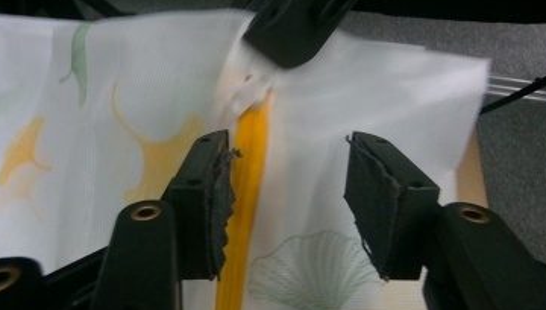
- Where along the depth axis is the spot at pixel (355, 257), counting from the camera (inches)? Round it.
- ~7in
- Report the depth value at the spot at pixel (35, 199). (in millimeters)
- ~221mm
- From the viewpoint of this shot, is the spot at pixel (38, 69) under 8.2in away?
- no
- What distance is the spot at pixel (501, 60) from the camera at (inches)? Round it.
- ~43in
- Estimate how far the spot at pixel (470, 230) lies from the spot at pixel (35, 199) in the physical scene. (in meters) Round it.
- ~0.26m
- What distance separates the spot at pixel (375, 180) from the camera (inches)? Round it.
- ~3in
